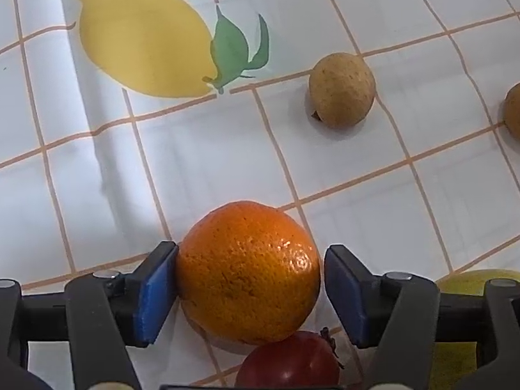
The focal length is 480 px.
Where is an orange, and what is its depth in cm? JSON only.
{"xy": [248, 268], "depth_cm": 12.4}
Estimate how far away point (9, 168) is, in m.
0.161
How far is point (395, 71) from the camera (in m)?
0.196
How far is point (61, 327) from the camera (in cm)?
8.8
